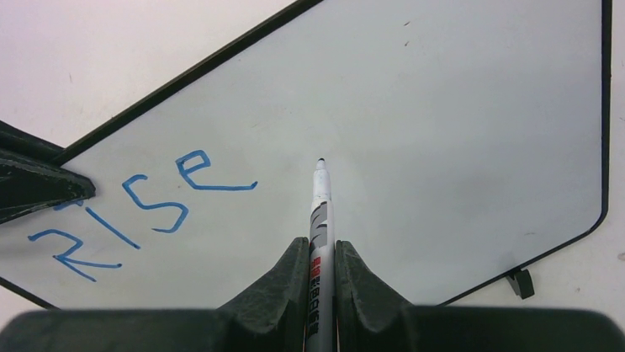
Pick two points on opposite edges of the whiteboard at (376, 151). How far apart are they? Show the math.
Actual size ≈ 36.7 cm
Edge pixels: (67, 156), (606, 148)
Size in the image = sqrt((606 - 67)^2 + (156 - 148)^2) = 539 px
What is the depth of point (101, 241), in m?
0.232
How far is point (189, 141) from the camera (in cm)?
21.0
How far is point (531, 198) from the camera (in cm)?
29.3
